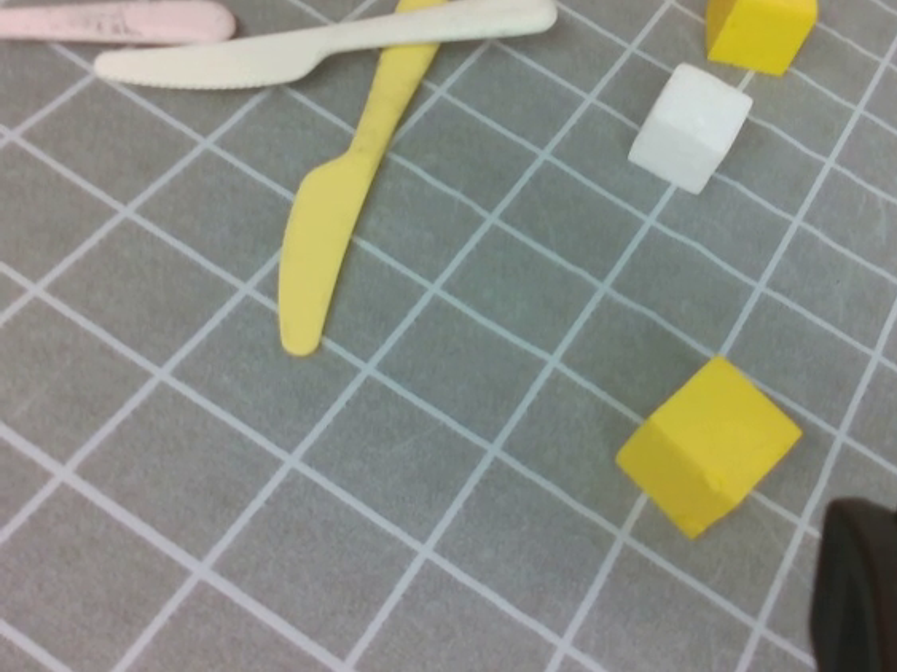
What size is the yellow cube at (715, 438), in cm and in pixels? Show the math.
Physical size ≈ 4.7 cm
Edges: (653, 501), (760, 394)
Size in the image = √((760 - 653)² + (501 - 394)²) = 151 px
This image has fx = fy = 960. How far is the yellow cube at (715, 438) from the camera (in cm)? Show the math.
Depth = focal length · physical size / size in the image = 960 · 4.7 / 151 = 29.9 cm
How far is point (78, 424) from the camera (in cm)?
28.0
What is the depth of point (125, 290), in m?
0.304
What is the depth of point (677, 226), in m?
0.367
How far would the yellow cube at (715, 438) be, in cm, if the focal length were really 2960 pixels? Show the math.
Depth = focal length · physical size / size in the image = 2960 · 4.7 / 151 = 92.1 cm
